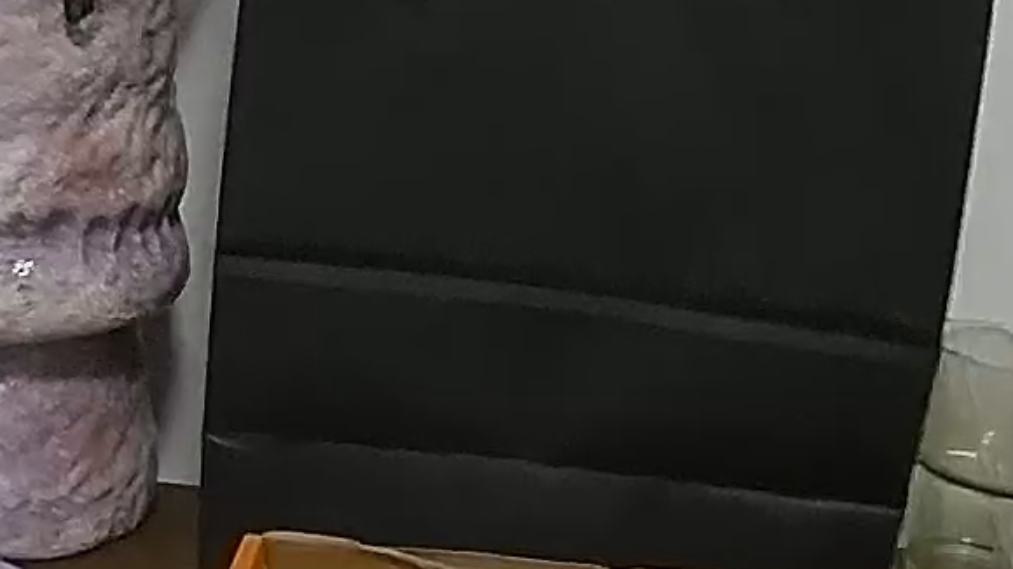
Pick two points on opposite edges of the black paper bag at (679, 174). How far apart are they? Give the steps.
Actual size ≈ 24.9 cm
Edge pixels: (230, 123), (959, 207)
Apparent size = √((959 - 230)² + (207 - 123)²) = 734 px
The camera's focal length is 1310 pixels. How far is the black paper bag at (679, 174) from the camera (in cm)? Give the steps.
Distance from the camera = focal length × actual size / apparent size = 1310 × 24.9 / 734 = 44.4 cm
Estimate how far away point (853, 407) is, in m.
0.45
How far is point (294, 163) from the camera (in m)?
0.43
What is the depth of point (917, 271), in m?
0.43
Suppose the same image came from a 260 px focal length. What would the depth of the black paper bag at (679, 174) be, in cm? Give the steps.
Distance from the camera = focal length × actual size / apparent size = 260 × 24.9 / 734 = 8.8 cm
